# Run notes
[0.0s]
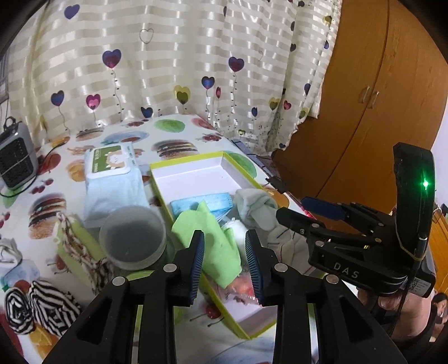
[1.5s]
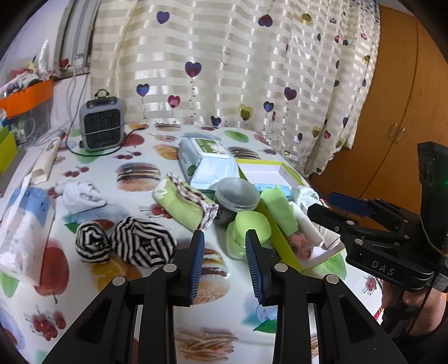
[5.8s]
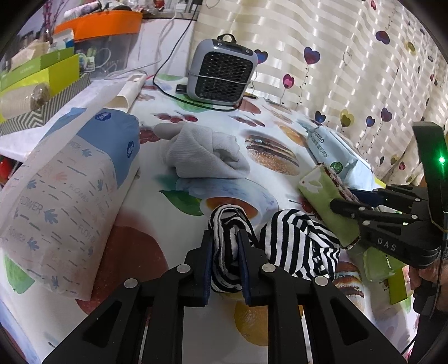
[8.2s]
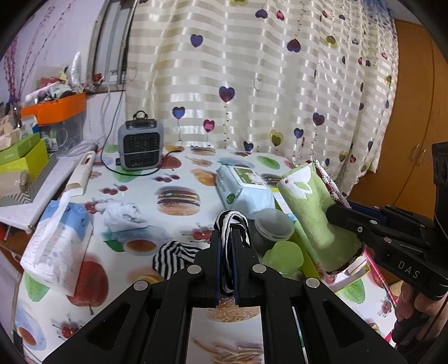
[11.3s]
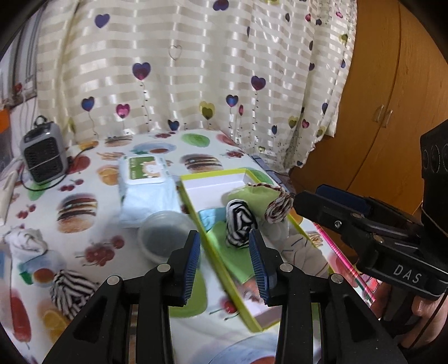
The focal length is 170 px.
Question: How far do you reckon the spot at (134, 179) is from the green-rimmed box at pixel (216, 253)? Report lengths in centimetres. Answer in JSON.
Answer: {"estimate_cm": 15.2}

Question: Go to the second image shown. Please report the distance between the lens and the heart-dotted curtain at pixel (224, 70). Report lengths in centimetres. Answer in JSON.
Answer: {"estimate_cm": 51.6}

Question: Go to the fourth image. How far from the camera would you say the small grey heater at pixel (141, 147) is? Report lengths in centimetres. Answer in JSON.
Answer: {"estimate_cm": 38.2}

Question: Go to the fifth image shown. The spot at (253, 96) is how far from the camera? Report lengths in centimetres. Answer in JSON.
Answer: {"estimate_cm": 64.8}

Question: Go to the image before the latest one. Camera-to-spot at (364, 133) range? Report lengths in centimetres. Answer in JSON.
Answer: {"estimate_cm": 68.1}

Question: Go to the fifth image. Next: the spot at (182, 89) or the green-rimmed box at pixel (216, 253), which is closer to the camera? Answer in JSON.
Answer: {"estimate": "green-rimmed box at pixel (216, 253)"}

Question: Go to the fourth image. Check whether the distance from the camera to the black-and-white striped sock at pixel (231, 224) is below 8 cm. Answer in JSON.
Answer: {"estimate": false}

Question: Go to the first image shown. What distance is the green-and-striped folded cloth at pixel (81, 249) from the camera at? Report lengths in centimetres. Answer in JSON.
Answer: {"estimate_cm": 11.9}

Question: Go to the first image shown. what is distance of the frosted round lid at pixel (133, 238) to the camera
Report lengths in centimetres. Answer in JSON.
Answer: {"estimate_cm": 14.3}

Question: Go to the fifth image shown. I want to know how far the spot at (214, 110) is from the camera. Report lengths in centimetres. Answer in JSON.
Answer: {"estimate_cm": 60.2}

